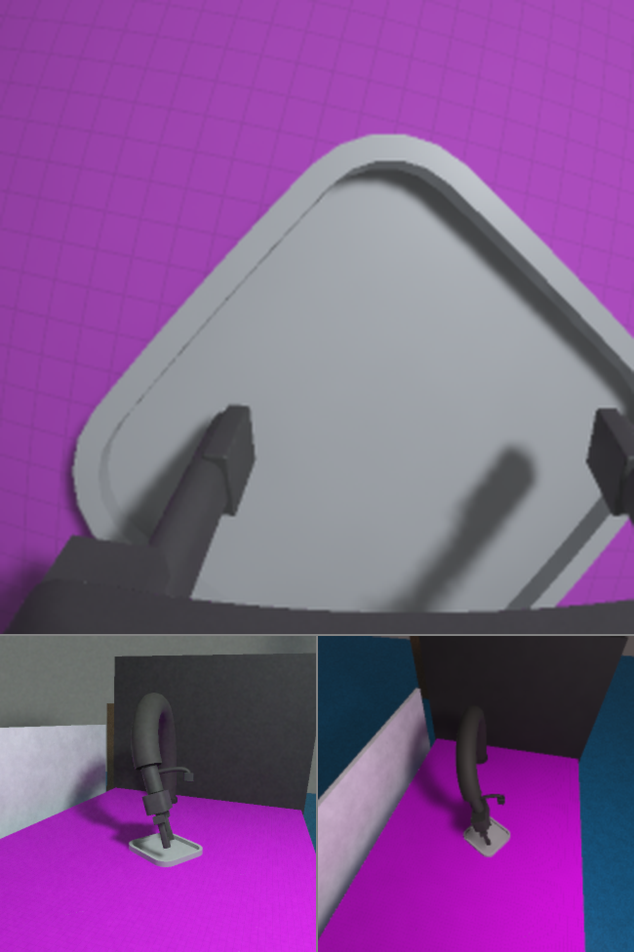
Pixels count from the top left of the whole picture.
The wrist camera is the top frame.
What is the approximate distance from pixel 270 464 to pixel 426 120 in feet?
0.393

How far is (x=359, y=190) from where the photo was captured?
17.9cm

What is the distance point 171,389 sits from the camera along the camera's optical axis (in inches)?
6.93

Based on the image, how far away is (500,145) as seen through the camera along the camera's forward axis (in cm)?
18.5

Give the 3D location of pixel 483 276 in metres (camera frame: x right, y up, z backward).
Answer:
(0.053, 0.013, -0.182)

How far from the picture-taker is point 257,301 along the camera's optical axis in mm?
177

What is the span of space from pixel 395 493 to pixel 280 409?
0.045 metres

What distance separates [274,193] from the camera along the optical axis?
180 millimetres

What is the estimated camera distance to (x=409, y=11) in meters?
0.181

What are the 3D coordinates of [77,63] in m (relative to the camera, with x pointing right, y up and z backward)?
(-0.081, 0.082, -0.174)

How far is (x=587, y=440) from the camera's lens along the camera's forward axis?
0.186 metres

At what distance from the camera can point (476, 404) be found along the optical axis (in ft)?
0.600
